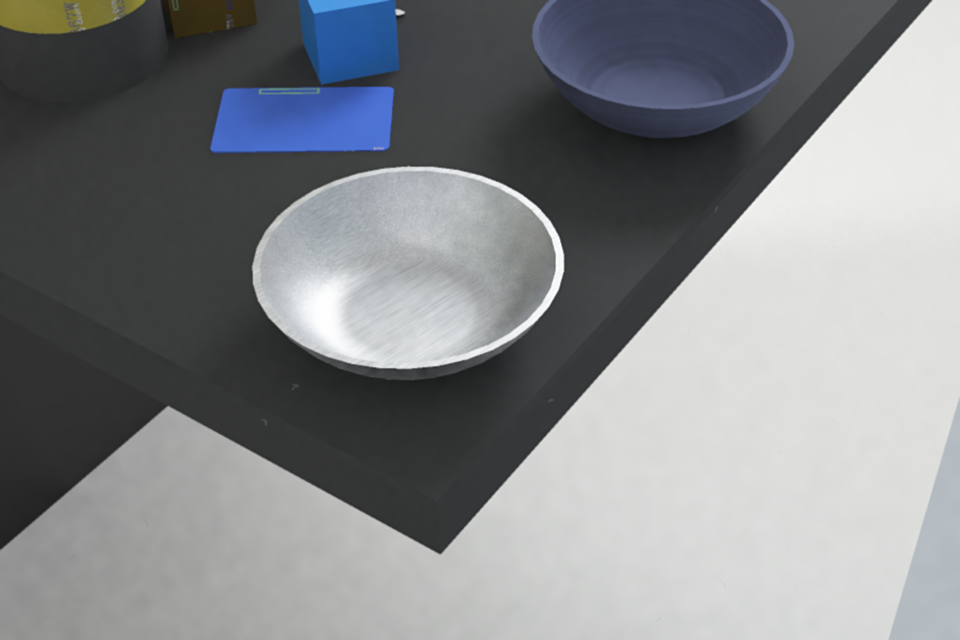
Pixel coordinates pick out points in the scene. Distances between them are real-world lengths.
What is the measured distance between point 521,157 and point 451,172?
7.1 cm

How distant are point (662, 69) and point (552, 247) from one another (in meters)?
0.186

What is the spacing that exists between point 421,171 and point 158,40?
0.650ft

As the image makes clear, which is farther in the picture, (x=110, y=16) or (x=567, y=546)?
(x=567, y=546)

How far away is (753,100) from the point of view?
682 mm

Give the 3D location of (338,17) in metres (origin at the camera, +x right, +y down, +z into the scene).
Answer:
(-0.070, -0.149, 0.731)

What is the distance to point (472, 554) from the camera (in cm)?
167.5

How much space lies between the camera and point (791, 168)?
2.200m

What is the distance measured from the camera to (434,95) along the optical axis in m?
0.745

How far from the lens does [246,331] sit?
0.618 metres

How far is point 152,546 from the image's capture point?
1.690 metres

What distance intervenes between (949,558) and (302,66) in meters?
0.473

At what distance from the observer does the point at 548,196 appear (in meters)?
0.683

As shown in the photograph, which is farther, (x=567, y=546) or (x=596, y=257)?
(x=567, y=546)

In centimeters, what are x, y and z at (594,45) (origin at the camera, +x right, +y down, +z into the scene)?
(5.8, -13.9, 75.3)

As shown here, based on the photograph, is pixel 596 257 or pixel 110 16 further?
pixel 110 16

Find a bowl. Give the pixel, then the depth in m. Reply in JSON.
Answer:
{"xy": [663, 60], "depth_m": 0.758}

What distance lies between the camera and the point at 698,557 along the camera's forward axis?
1.668m
